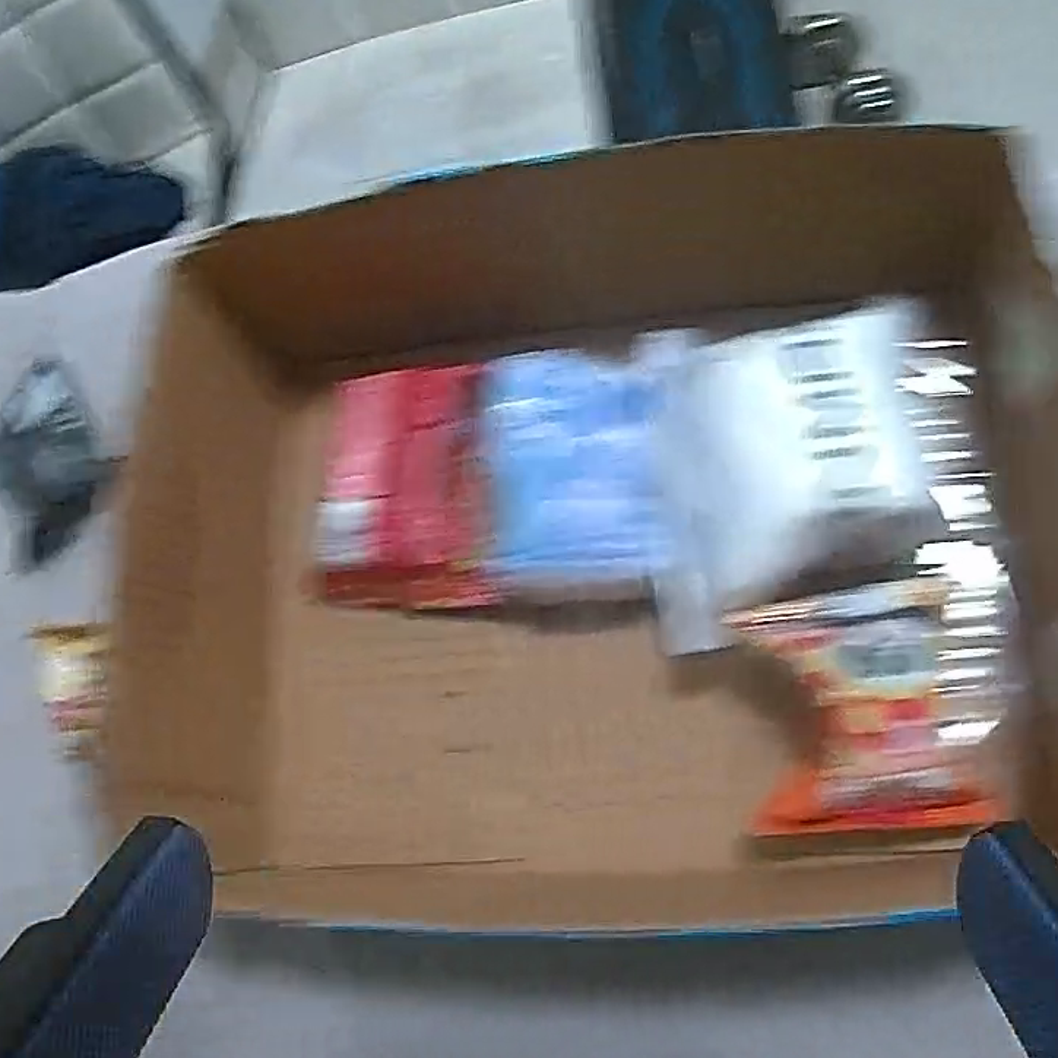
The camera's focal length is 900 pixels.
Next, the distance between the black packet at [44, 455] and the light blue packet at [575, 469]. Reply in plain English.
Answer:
The direct distance between the black packet at [44, 455] and the light blue packet at [575, 469] works out to 12.3 in.
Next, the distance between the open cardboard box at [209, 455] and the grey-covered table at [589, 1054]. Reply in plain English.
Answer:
The direct distance between the open cardboard box at [209, 455] and the grey-covered table at [589, 1054] works out to 11.2 in.
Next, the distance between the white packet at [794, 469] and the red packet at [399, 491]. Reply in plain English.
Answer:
The direct distance between the white packet at [794, 469] and the red packet at [399, 491] works out to 6.2 in.
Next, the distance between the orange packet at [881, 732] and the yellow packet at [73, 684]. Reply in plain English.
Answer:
The direct distance between the orange packet at [881, 732] and the yellow packet at [73, 684] works out to 13.4 in.
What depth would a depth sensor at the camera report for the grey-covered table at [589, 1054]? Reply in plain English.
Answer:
From the lens, the grey-covered table at [589, 1054] is about 12.2 in away.
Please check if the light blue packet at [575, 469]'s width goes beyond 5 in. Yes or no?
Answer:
no
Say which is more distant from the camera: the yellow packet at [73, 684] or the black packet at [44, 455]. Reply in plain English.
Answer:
Measured from the camera, the farther of the yellow packet at [73, 684] and the black packet at [44, 455] is the black packet.
